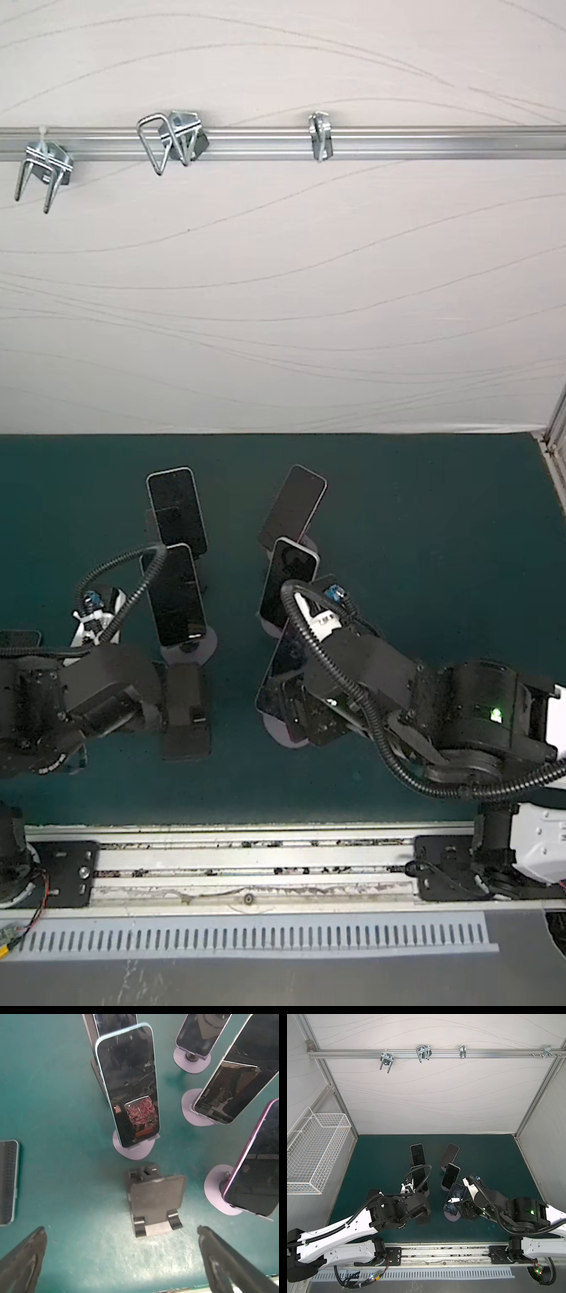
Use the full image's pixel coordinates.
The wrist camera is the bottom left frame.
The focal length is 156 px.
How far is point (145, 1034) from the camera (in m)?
0.178
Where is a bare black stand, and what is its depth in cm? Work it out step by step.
Location: (156, 1200)
Endpoints: (128, 1204), (184, 1194)
Span in pixels = √((184 - 128)² + (1204 - 1194)²) = 57 px
True span ≈ 7.2 cm
Distance = focal length · true span / span in pixels = 156 · 7.2 / 57 = 19.7 cm
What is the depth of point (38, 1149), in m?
0.315
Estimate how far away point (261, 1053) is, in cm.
20.5
